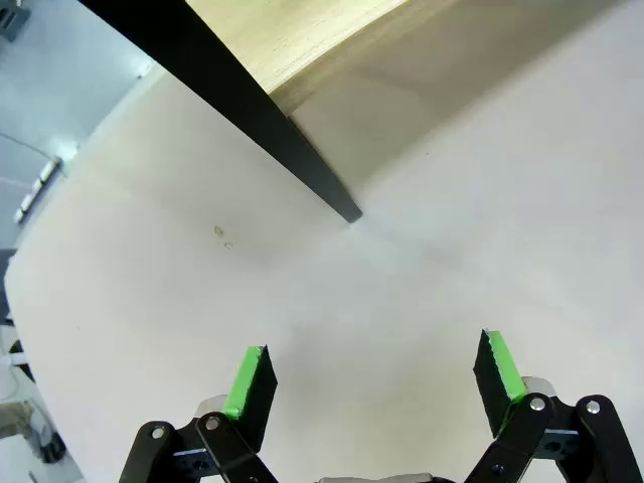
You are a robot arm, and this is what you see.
the spot at pixel (599, 221) range from camera - 20.3 cm
the spot at pixel (542, 165) camera depth - 21.5 cm
distance camera to the spot at pixel (186, 144) - 27.7 cm
which nearer the spot at pixel (403, 225) vs the spot at pixel (56, 370) - The spot at pixel (403, 225)
depth of the spot at pixel (440, 36) - 23.9 cm
